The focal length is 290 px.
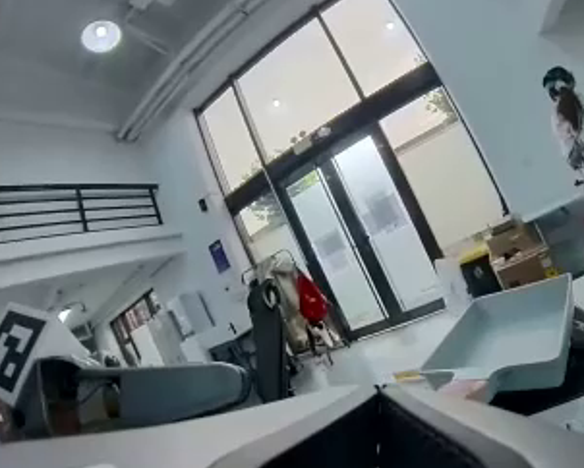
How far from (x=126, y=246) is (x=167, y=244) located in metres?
0.675

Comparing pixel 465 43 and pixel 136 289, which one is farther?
pixel 136 289

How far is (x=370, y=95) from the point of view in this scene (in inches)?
130.76

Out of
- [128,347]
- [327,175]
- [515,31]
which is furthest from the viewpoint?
[128,347]

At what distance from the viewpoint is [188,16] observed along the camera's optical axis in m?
4.158

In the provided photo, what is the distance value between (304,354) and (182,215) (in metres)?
2.977

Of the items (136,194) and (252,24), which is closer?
(252,24)

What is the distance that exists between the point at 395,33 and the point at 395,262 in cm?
289.0

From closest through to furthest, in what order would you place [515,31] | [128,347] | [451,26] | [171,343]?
[515,31] < [451,26] < [171,343] < [128,347]

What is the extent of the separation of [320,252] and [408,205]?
1350 millimetres

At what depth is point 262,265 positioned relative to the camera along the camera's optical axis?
406.5cm

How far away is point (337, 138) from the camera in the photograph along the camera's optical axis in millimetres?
3595

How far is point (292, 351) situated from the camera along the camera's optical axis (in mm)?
3865

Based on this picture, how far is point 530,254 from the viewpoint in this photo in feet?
5.899

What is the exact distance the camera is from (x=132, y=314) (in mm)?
5977

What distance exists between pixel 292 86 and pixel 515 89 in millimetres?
2926

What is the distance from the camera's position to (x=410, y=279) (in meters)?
3.274

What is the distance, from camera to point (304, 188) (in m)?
3.989

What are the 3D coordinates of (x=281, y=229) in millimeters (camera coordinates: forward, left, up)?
(4246, 155, 70)

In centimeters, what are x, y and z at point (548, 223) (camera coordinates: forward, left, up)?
(186.6, -215.8, 10.6)

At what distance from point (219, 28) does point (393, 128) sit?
2.874 m

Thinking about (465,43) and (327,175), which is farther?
(327,175)

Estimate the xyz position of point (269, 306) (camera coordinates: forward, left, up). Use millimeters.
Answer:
(1343, 108, -330)
